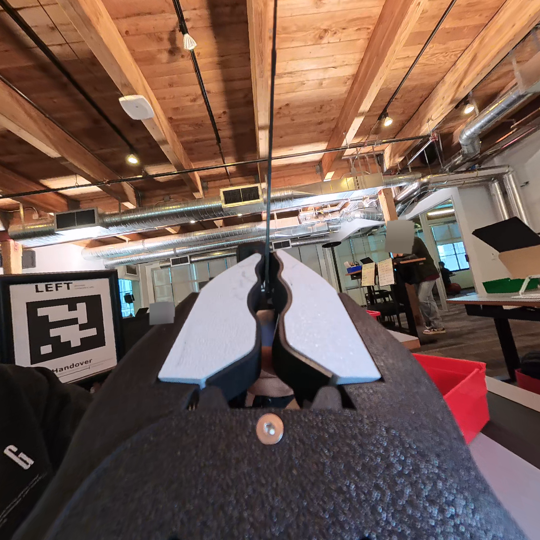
Question: Where along the depth axis is the surface at (530, 420), counting from the camera? Answer in a sentence.
Answer: The depth at the surface at (530, 420) is 0.40 m.

Question: Of the surface at (186, 46) and the surface at (159, 91), which one is farther from the camera? Answer in a sentence.
Answer: In terms of distance to the camera, between the surface at (159, 91) and the surface at (186, 46) the larger belongs to the surface at (159, 91).

Question: Along the viewing direction, how far away is the surface at (302, 128)? Answer in a sentence.
Answer: The picture puts the surface at (302, 128) at a depth of 3.46 m.

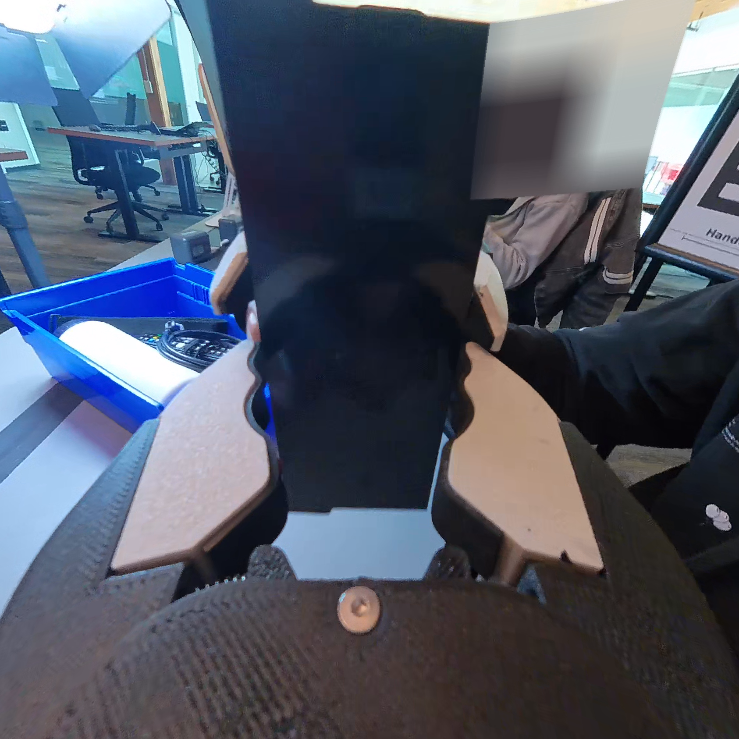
Question: Where along the depth axis is the surface at (714, 400), counting from the camera? Answer in a sentence.
Answer: The depth at the surface at (714, 400) is 0.32 m.

Question: Of the surface at (98, 415) and the surface at (68, 243), which one is farther from the camera? Answer in a sentence.
Answer: In terms of distance to the camera, between the surface at (68, 243) and the surface at (98, 415) the larger belongs to the surface at (68, 243).

Question: Along the viewing direction, how far away is the surface at (272, 319)? Answer in a sentence.
Answer: The picture puts the surface at (272, 319) at a depth of 0.11 m.

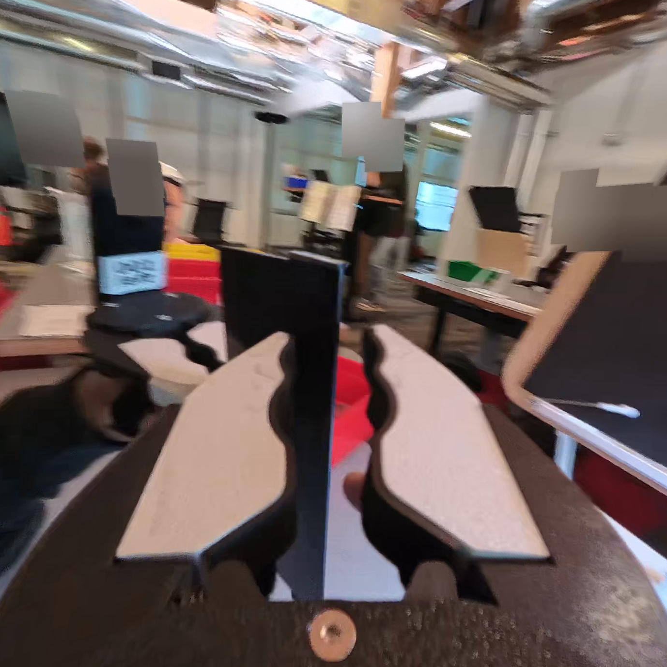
Question: Where along the depth axis is the surface at (194, 6), counting from the camera? Answer in a sentence.
Answer: The depth at the surface at (194, 6) is 4.98 m.

Question: Of the surface at (177, 490) and the surface at (29, 47), which one is farther from the camera? Answer in a sentence.
Answer: In terms of distance to the camera, between the surface at (29, 47) and the surface at (177, 490) the larger belongs to the surface at (29, 47).

Question: Along the viewing direction, how far away is the surface at (639, 162)? Answer in a sentence.
Answer: The picture puts the surface at (639, 162) at a depth of 4.06 m.

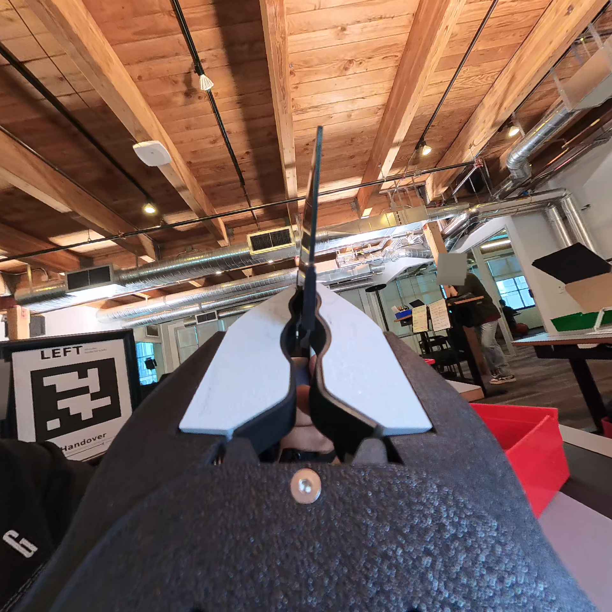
Question: Where along the depth axis is the surface at (610, 311), counting from the camera? Answer in a sentence.
Answer: The depth at the surface at (610, 311) is 1.71 m.

Question: Of the surface at (580, 230) and the surface at (369, 436), which one is farther from the camera? Answer in a sentence.
Answer: In terms of distance to the camera, between the surface at (369, 436) and the surface at (580, 230) the larger belongs to the surface at (580, 230).

Question: Along the viewing direction, how far away is the surface at (333, 117)? Answer in a sentence.
Answer: The picture puts the surface at (333, 117) at a depth of 2.87 m.

